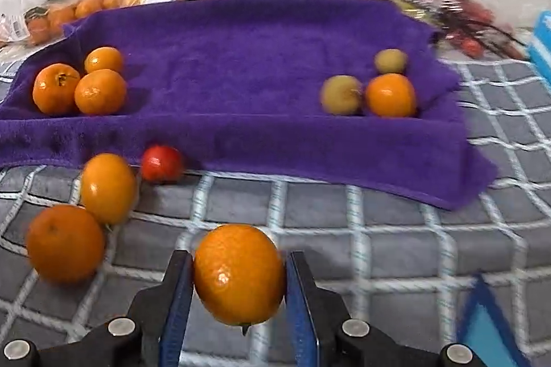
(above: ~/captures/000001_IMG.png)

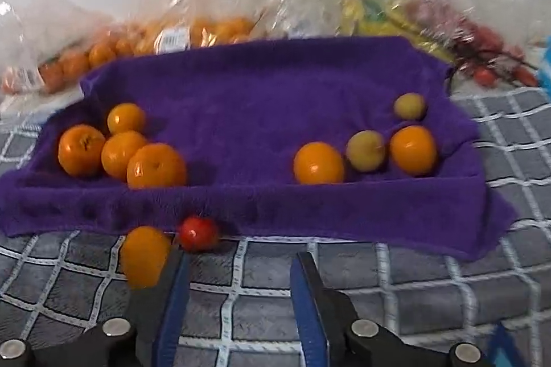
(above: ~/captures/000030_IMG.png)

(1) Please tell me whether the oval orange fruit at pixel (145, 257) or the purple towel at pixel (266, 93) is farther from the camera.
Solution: the purple towel
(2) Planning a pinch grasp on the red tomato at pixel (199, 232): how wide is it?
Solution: 0.025 m
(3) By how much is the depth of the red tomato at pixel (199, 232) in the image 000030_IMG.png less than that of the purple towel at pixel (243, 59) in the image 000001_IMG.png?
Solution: 0.095 m
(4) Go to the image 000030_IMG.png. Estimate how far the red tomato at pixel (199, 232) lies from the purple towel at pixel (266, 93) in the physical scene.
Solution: 0.174 m
